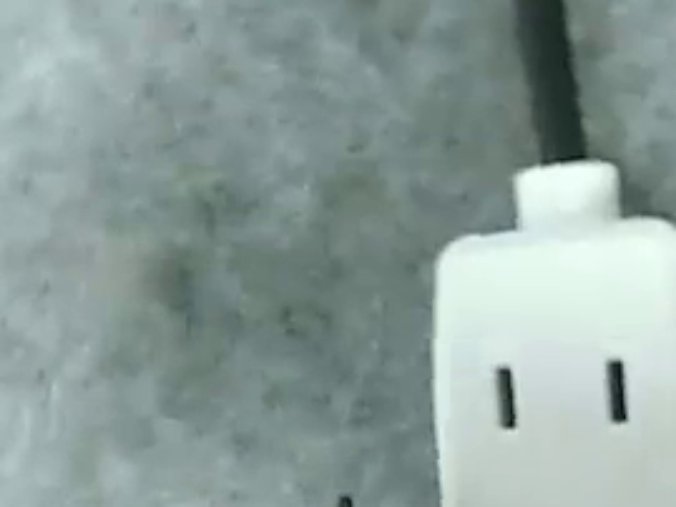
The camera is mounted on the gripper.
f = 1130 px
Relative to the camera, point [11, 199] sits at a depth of 17 cm.
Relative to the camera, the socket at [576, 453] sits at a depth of 11 cm.
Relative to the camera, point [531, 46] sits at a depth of 14 cm.
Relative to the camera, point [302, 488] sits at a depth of 15 cm.
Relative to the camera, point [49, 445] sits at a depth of 17 cm.
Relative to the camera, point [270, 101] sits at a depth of 15 cm.
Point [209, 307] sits 16 cm from the camera.
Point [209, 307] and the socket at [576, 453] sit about 6 cm from each other.
